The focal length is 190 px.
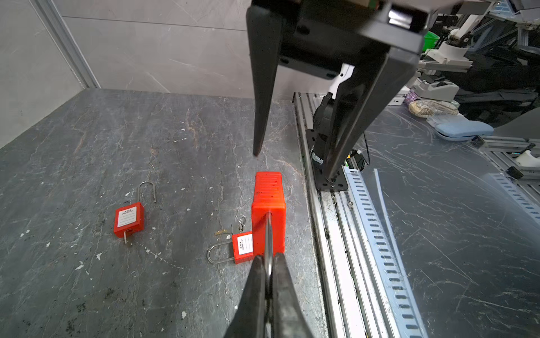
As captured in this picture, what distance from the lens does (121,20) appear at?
57.3 cm

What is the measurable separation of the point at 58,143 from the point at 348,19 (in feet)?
2.18

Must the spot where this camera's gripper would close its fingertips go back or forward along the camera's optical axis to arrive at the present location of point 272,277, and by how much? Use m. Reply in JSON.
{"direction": "back", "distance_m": 0.018}

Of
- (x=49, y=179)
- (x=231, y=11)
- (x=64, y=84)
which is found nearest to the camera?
(x=49, y=179)

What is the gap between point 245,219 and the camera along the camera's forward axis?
35.9 cm

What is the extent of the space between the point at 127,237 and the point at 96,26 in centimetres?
63.9

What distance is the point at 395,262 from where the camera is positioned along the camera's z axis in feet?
1.05

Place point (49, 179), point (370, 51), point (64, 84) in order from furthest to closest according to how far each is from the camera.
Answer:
point (64, 84), point (49, 179), point (370, 51)

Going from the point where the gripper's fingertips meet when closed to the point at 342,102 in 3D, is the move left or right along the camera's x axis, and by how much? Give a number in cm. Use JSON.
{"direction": "right", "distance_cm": 5.9}

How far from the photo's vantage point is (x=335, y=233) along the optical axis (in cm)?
35.2

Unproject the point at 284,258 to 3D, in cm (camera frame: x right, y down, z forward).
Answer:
(0.7, 4.4, 8.9)

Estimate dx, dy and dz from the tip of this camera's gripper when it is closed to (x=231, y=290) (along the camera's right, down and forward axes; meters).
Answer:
(-0.056, 0.130, 0.187)

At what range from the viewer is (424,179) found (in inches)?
17.75

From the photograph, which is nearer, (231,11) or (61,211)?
(61,211)

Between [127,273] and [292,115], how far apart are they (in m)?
0.52

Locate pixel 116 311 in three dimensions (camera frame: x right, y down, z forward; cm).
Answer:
(-20.9, 19.2, 25.8)

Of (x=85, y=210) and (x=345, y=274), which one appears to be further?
(x=85, y=210)

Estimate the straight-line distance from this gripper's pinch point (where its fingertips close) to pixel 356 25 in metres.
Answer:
0.12

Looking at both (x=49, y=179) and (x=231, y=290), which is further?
(x=49, y=179)

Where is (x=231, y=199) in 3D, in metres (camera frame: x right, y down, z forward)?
(-0.077, 0.074, 0.386)

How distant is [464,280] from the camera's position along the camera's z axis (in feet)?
1.01

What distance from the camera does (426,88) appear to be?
70.0cm

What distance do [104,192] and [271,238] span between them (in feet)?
1.44

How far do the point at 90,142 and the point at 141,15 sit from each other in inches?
14.95

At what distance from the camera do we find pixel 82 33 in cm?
59.2

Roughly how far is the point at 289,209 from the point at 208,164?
212mm

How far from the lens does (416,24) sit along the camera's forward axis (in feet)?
0.34
